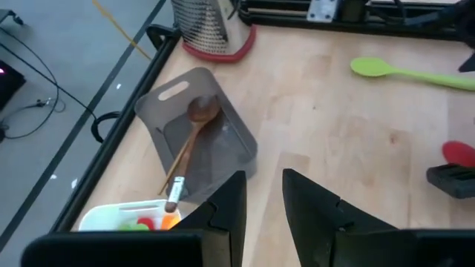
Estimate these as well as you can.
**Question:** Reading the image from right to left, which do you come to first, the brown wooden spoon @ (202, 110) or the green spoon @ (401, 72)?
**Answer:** The green spoon

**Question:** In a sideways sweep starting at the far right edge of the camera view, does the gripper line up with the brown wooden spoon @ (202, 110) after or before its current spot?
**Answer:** After

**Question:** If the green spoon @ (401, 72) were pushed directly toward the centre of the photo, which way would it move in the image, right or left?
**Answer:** Left

